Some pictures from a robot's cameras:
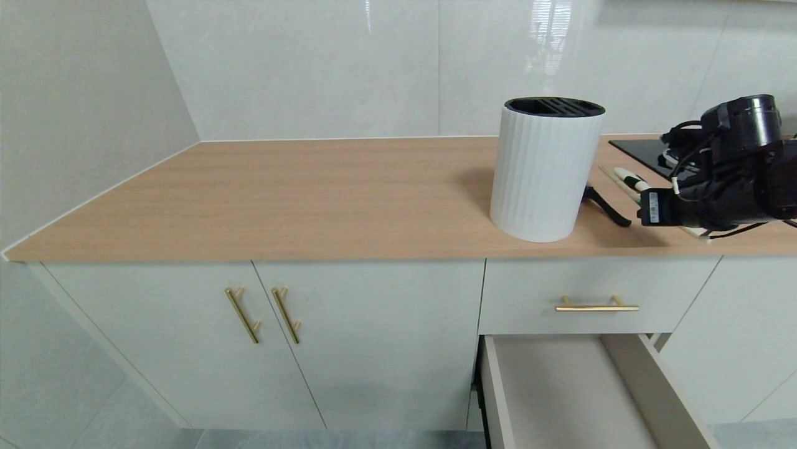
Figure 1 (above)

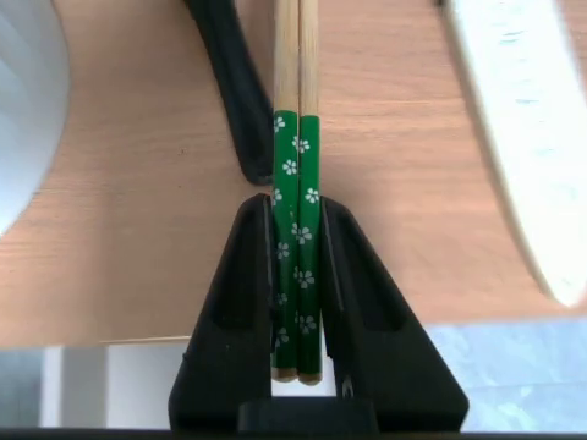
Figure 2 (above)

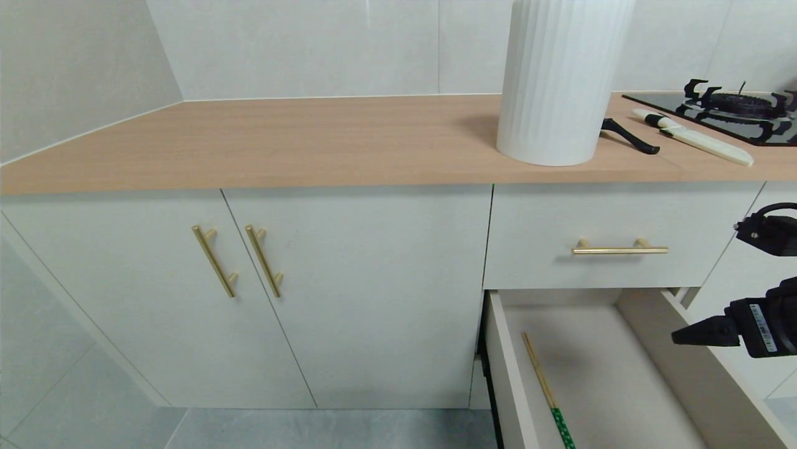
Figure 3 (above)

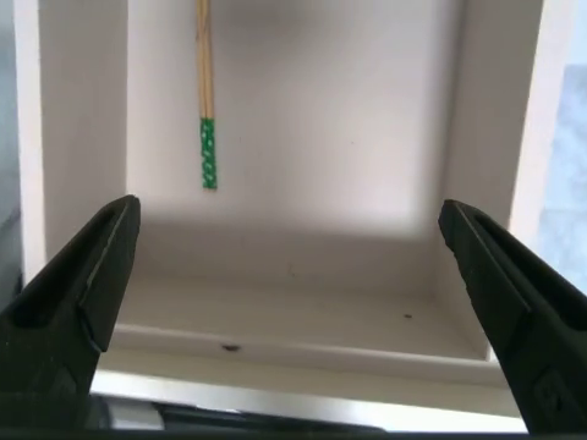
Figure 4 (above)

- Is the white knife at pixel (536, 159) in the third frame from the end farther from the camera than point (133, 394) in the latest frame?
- No
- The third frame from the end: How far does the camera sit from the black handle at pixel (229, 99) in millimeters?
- 162 mm
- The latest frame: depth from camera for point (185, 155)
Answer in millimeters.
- 411 mm
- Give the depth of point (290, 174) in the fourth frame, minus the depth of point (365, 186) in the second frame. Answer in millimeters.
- 241 mm
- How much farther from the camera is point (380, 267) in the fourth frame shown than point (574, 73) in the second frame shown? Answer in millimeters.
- 240 mm
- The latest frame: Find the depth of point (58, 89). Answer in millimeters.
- 311 mm
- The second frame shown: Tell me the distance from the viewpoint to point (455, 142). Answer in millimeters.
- 176 mm
